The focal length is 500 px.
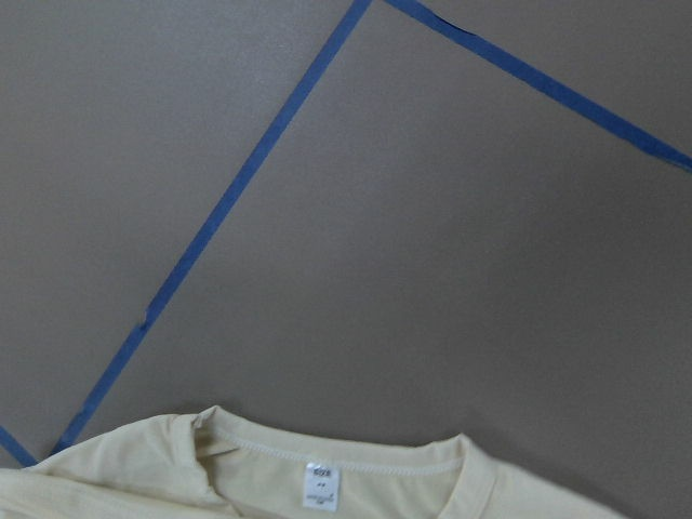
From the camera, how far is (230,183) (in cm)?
32.5

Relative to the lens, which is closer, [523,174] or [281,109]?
[523,174]

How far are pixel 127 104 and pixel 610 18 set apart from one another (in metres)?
0.31

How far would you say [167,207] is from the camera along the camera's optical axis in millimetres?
332

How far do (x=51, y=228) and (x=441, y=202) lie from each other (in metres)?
0.27

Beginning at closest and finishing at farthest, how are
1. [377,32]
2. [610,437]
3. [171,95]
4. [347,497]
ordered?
[610,437], [347,497], [377,32], [171,95]

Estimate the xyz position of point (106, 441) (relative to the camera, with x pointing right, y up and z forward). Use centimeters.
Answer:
(-15.6, -11.9, 32.4)

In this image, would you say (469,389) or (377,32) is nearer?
(469,389)

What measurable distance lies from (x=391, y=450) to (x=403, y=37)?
0.25 m

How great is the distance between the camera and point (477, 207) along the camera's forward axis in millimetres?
292

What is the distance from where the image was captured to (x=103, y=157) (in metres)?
0.35

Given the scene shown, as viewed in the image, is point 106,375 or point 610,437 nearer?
point 610,437

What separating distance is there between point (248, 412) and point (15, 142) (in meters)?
0.26

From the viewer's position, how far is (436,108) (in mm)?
301

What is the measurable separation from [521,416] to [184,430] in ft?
0.67

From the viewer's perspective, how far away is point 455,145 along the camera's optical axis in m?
0.30

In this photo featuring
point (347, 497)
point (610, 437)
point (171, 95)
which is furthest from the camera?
point (171, 95)

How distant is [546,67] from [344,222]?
0.15 m

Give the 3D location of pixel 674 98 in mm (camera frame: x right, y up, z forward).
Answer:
(179, 87, 273)

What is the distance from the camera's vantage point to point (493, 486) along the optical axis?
27.6cm

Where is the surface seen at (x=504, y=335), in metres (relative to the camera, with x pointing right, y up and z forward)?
(0.089, -0.044, 0.284)

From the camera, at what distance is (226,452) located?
12.23 inches

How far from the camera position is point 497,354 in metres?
0.28
